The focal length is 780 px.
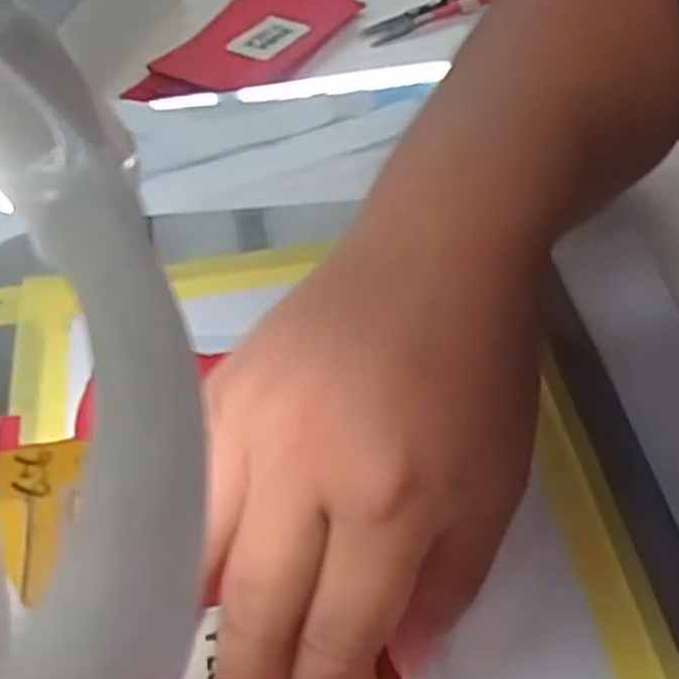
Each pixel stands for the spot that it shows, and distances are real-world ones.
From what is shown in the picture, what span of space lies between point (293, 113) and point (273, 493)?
0.316 meters

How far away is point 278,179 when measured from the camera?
16.76 inches

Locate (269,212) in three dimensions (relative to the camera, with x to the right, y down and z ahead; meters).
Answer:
(-0.037, -0.065, 0.410)

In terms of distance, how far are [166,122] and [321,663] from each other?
1.130 feet

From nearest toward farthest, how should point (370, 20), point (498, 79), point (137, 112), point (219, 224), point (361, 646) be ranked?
point (361, 646)
point (498, 79)
point (219, 224)
point (137, 112)
point (370, 20)

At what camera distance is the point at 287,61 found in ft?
1.734

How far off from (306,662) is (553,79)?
0.244 metres

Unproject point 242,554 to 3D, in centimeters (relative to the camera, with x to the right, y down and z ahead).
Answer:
(-2.5, 5.6, 19.7)

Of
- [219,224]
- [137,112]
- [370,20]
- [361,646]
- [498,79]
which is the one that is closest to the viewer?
[361,646]

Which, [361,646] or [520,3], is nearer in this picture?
[361,646]

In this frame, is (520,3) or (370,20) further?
(370,20)

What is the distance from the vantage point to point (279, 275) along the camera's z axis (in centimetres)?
38.9

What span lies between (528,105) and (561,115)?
1.4 centimetres

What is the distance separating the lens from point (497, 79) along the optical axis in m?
0.313

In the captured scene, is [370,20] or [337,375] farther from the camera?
[370,20]

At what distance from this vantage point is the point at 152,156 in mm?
436

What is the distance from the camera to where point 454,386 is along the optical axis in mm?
200

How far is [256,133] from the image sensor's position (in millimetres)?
448

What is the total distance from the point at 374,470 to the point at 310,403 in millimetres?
24

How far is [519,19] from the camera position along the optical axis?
0.328 meters

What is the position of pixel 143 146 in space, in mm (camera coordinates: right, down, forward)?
(-109, -106, 441)

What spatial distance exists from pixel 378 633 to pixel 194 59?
17.18 inches

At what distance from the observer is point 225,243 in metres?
0.415
